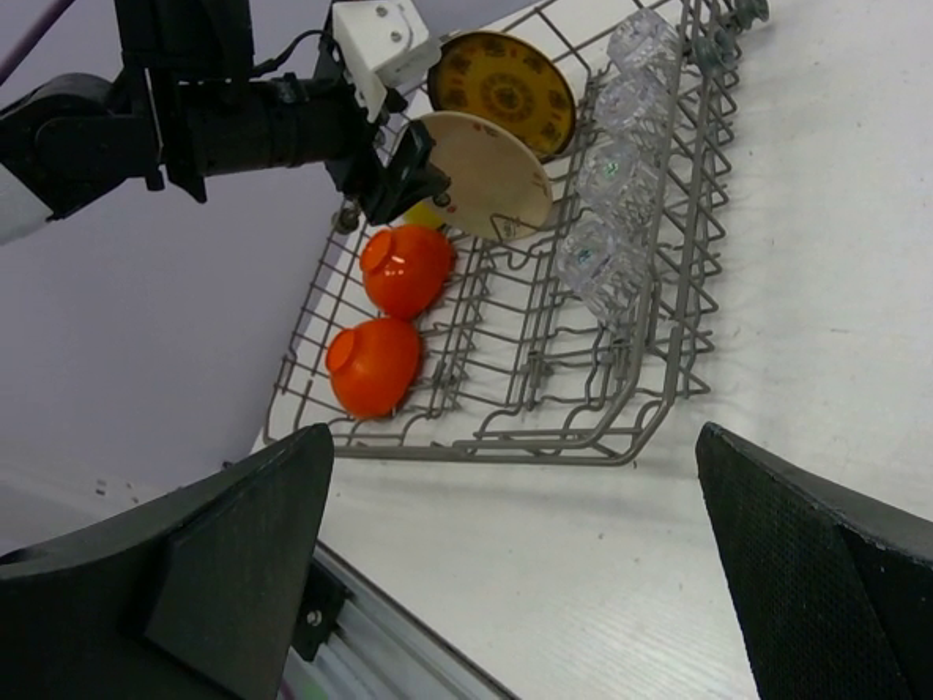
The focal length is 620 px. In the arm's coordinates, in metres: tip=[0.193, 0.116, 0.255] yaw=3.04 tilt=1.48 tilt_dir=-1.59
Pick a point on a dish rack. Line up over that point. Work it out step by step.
Dish rack: pixel (524, 383)
Where the gripper would land: (853, 566)
Offset right in the image ≈ -0.208 m
Offset up in the image ≈ 0.173 m
Image right, in the arm's axes = (cos(yaw), sin(yaw)) = (cos(3.04), sin(3.04)) = (-0.995, 0.101)
Image up, in the arm's axes = (-sin(yaw), cos(yaw)) = (-0.101, -0.995)
Move = offset right × image right + offset up × image up = -0.208 × (-0.995, 0.101) + 0.173 × (-0.101, -0.995) = (0.189, -0.193) m
Target = tip + move = (0.193, 0.116) + (0.189, -0.193) = (0.382, -0.077) m
Distance to move = √(0.189² + (-0.193)²) = 0.270 m
Already lined up (within 0.02 m)? 0.270 ≥ 0.02, so no
